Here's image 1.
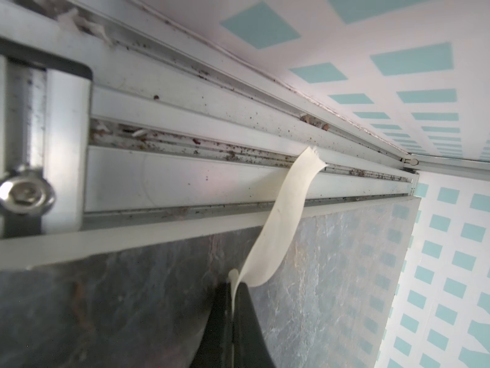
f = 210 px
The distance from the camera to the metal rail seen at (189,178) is 3.6 inches.
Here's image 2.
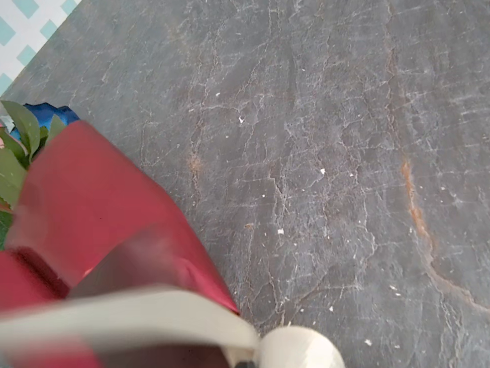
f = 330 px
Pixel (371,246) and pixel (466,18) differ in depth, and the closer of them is pixel (371,246).
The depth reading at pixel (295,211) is 9.3 inches.
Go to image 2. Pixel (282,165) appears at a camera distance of 10.3 inches.
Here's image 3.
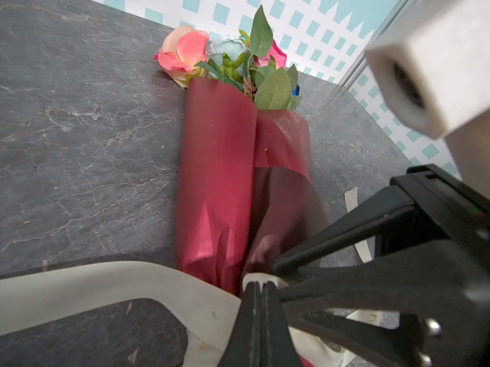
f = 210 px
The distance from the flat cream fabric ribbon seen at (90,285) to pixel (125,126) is 3.9 inches.
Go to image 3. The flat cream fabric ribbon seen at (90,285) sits 4.9 inches from the camera.
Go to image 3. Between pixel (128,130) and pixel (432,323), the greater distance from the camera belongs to pixel (128,130).
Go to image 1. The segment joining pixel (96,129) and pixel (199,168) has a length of 1.6 inches.
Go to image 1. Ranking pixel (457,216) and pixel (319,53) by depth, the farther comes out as pixel (457,216).
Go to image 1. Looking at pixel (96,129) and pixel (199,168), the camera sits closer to pixel (96,129).
